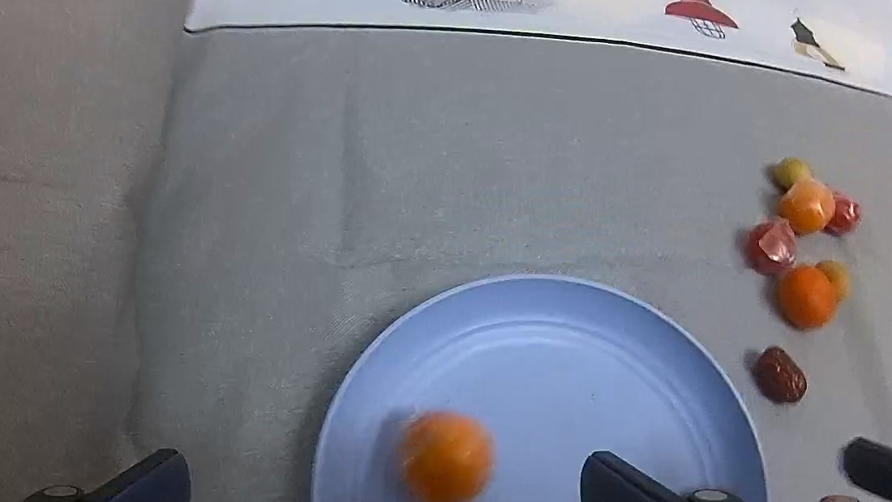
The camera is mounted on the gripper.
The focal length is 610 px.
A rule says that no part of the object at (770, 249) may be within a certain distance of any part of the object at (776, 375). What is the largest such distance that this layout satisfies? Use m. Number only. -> 0.06
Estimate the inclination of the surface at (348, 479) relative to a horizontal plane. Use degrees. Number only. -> 32
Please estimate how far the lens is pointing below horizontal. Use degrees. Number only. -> 54
